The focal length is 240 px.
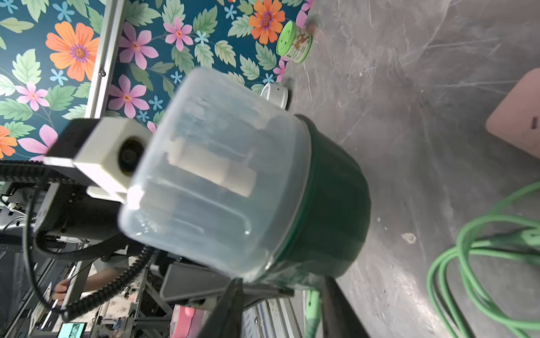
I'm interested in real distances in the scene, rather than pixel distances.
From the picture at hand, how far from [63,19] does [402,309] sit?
2.465 feet

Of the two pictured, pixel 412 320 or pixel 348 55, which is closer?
pixel 412 320

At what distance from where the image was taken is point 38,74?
534 millimetres

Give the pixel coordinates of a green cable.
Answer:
(309, 309)

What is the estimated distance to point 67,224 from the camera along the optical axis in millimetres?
183

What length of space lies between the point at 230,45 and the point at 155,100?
24.3 centimetres

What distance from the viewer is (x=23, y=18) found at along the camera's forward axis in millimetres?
483

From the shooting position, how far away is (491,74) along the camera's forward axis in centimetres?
18.2

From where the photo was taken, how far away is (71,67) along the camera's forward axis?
0.54 meters

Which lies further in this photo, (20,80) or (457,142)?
(20,80)

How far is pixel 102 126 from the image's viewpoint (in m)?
0.13

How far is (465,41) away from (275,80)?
1.645 ft

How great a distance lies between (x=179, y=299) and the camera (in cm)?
15.1

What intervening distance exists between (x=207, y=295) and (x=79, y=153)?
0.337 ft

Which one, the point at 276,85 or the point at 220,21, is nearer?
the point at 276,85

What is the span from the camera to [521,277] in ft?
0.48

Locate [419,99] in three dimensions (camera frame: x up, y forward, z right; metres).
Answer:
(0.067, 0.235, 0.153)

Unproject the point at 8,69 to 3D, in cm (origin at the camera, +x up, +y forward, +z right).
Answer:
(20.4, 51.9, -57.3)
